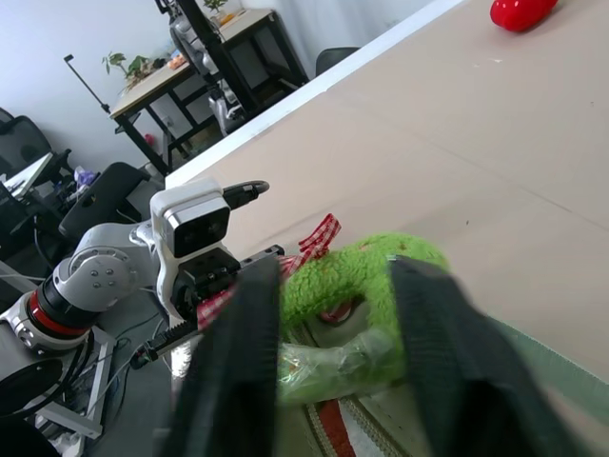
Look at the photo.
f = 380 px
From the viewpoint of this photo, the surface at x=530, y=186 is 33.4 cm away.
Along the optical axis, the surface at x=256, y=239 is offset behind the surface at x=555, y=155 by 14.5 cm.
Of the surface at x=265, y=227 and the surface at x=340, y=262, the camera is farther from the surface at x=265, y=227.
